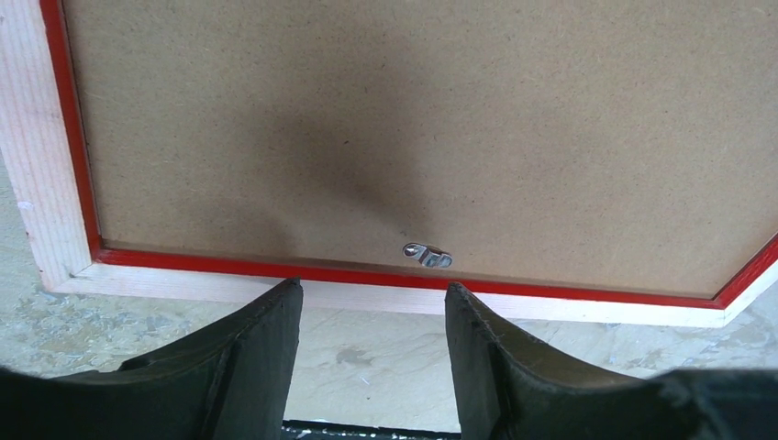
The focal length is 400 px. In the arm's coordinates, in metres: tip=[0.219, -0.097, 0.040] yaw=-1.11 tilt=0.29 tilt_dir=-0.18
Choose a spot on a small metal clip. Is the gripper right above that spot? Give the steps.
Small metal clip: at (433, 258)
Going straight down, the gripper lands at: (367, 257)
Gap right in the image ≈ 0.028 m
Gap up in the image ≈ -0.003 m
Image right, in the arm's axes = (cos(yaw), sin(yaw)) = (cos(-1.11), sin(-1.11)) = (0.445, -0.896)
Image up, in the arm's axes = (-sin(yaw), cos(yaw)) = (0.896, 0.445)
Move = gap right × image right + gap up × image up = 0.028 × (0.445, -0.896) + (-0.003) × (0.896, 0.445) = (0.010, -0.026) m
Goal = tip + move = (0.219, -0.097) + (0.010, -0.026) = (0.229, -0.123) m
Length of the move = √(0.010² + (-0.026)²) = 0.028 m
Lined up (within 0.02 m)? 0.028 ≥ 0.02, so no
